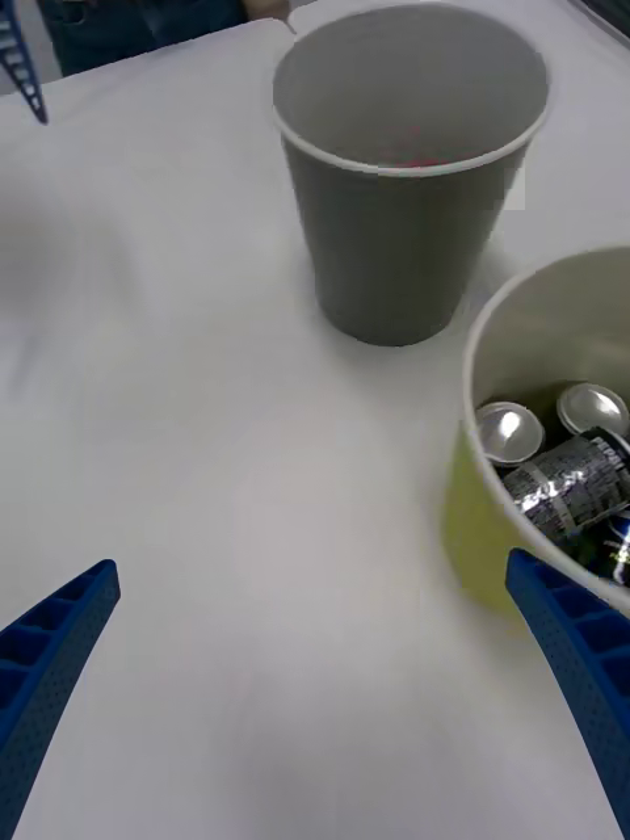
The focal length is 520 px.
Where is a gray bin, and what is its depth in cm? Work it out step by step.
Position in the image: (394, 251)
Opposite edges: (274, 110), (499, 213)
Span in the image = sqrt((499 - 274)**2 + (213 - 110)**2) = 247 px
Real span ~ 18.7 cm
Depth = focal length * real span / span in the image = 520 * 18.7 / 247 = 39.4 cm
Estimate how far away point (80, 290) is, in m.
0.59
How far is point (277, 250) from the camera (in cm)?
60.6
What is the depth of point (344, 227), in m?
0.40
